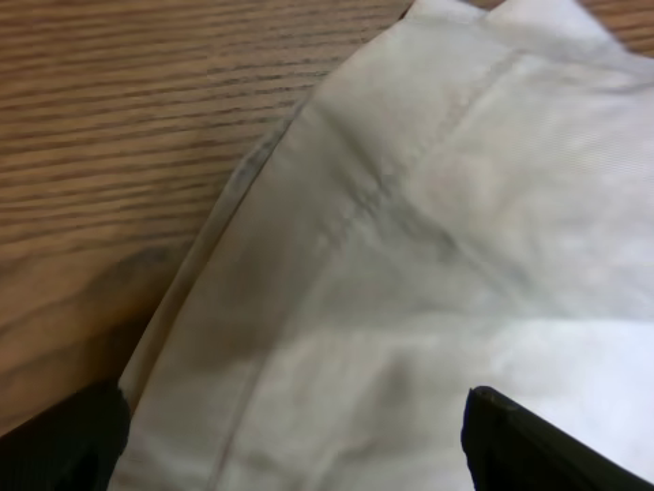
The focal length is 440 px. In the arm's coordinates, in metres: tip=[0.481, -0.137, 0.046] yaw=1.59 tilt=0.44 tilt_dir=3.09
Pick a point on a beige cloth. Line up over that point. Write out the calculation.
Beige cloth: pixel (472, 240)
Going straight down, the gripper lands at: (287, 347)
Gap right in the image ≈ 0.061 m
Gap up in the image ≈ 0.035 m
Image right, in the arm's axes = (cos(yaw), sin(yaw)) = (cos(1.59), sin(1.59)) = (-0.019, 1.000)
Image up, in the arm's axes = (-sin(yaw), cos(yaw)) = (-1.000, -0.019)
Move = gap right * image right + gap up * image up = 0.061 * (-0.019, 1.000) + 0.035 * (-1.000, -0.019) = (-0.036, 0.060) m
New position = tip + move = (0.481, -0.137) + (-0.036, 0.060) = (0.445, -0.077) m
Distance to move = sqrt((-0.036)^2 + 0.060^2) = 0.070 m
Lined up before the move (within 0.02 m)? 0.070 >= 0.02, so no
